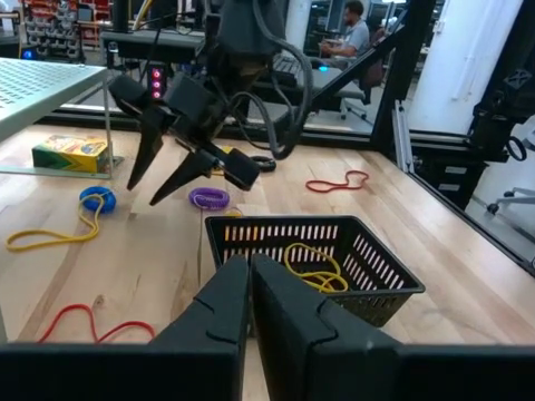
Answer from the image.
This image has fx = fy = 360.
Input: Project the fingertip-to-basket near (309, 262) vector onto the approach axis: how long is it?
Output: about 22.9 centimeters
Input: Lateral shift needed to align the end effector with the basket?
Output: 8.3 centimeters to the right
